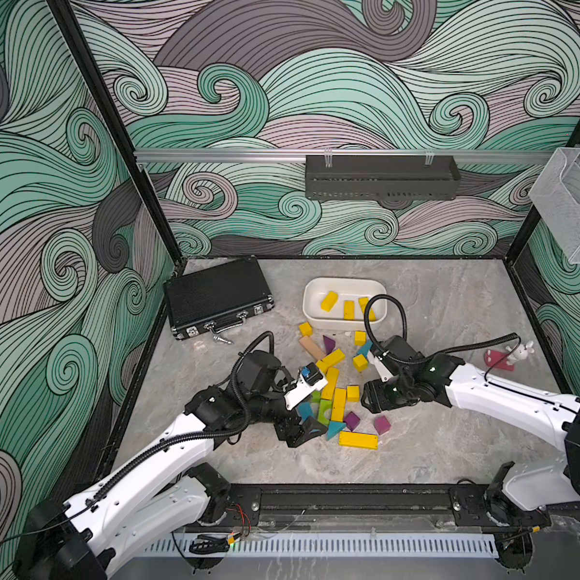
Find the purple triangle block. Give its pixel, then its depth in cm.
(329, 344), 99.5 cm
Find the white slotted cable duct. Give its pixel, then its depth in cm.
(389, 544), 70.8 cm
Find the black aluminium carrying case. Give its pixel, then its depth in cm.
(197, 300), 104.0 cm
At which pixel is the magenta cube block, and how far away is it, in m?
(382, 424), 0.863 m
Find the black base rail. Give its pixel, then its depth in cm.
(358, 508), 75.8 cm
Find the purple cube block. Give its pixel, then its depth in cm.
(351, 420), 85.6 cm
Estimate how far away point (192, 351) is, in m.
1.001
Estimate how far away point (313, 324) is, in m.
1.028
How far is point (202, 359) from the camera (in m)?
0.987
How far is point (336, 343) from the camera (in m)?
1.009
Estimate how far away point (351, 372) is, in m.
0.955
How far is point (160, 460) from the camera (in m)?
0.475
